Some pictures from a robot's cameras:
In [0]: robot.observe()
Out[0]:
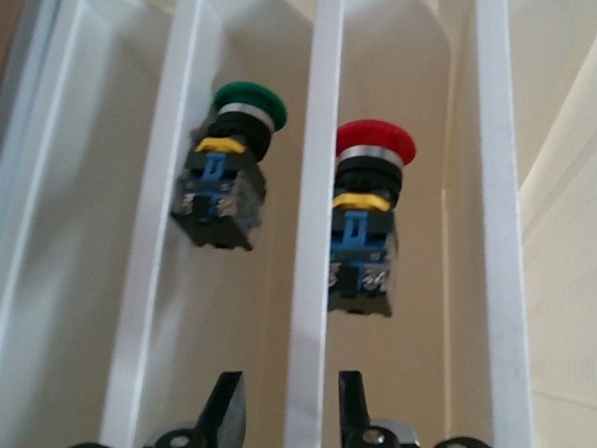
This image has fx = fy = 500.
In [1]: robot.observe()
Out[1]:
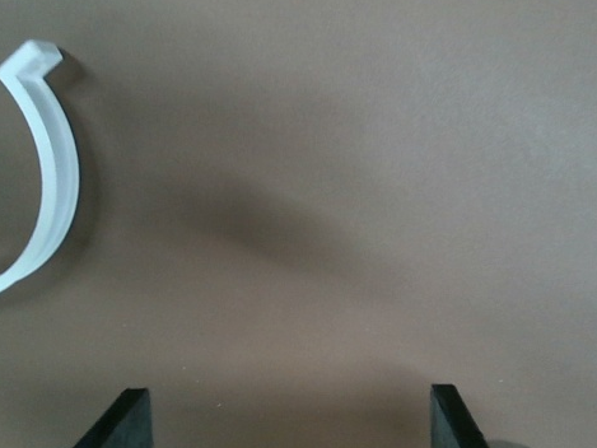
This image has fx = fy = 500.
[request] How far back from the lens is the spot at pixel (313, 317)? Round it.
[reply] The spot at pixel (313, 317) sits about 30 centimeters away.
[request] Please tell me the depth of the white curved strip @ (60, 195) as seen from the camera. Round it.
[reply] The white curved strip @ (60, 195) sits about 27 centimeters away.
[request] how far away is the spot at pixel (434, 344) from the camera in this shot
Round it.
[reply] I'd say 30 centimeters.
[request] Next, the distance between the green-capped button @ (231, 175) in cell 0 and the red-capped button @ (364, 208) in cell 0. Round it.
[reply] Around 6 centimeters, point to point.
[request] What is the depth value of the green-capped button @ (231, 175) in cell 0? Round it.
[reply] 22 centimeters or so.
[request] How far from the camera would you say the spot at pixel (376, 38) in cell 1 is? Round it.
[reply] About 26 centimeters from the camera.
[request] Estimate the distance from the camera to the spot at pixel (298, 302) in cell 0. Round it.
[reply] Estimated at 17 centimeters.
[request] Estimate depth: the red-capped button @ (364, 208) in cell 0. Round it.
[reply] Around 19 centimeters.
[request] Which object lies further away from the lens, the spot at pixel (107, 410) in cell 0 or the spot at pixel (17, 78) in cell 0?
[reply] The spot at pixel (17, 78) in cell 0 is further.
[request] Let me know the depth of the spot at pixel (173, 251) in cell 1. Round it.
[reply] About 29 centimeters from the camera.
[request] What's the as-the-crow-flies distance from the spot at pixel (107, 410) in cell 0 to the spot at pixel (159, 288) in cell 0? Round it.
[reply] They're about 5 centimeters apart.
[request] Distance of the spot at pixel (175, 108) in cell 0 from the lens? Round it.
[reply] Close to 21 centimeters.
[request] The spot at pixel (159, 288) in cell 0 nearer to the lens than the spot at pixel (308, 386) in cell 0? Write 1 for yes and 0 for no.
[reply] 0
